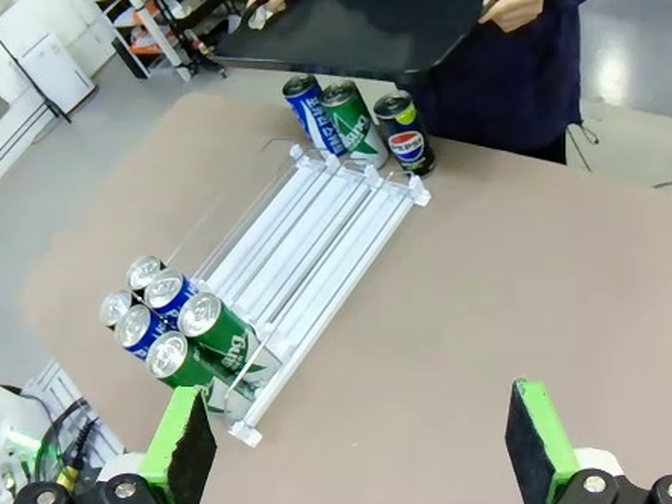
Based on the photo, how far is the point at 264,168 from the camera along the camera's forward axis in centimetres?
88.7

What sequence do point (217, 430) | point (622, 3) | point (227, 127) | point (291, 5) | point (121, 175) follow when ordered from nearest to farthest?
point (217, 430)
point (291, 5)
point (227, 127)
point (121, 175)
point (622, 3)

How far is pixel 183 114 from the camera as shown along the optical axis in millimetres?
1121

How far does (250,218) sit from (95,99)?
135.19 inches

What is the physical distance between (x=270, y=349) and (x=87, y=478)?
1.538 ft

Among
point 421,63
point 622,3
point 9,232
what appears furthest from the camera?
point 9,232

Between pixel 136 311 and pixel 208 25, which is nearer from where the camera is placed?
pixel 136 311

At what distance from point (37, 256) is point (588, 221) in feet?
9.706

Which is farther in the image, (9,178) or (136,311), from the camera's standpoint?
(9,178)

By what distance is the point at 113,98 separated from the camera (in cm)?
351.5

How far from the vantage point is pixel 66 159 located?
3.276 metres

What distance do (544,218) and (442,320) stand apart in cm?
16.9

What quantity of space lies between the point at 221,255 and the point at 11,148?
148.37 inches

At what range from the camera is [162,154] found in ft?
3.484

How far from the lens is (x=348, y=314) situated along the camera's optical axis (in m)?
0.650

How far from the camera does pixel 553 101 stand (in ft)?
2.642

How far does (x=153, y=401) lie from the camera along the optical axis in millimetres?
697

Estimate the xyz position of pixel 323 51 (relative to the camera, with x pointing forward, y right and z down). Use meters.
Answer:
(0.669, -0.018, -0.253)

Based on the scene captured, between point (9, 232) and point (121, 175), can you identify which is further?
point (9, 232)

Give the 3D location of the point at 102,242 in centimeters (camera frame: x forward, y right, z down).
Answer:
(96.8, -43.2, -1.3)

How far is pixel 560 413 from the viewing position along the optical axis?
1.574 feet

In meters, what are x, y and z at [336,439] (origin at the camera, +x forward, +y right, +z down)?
(0.562, -0.002, 0.197)

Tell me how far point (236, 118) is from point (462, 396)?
0.700m
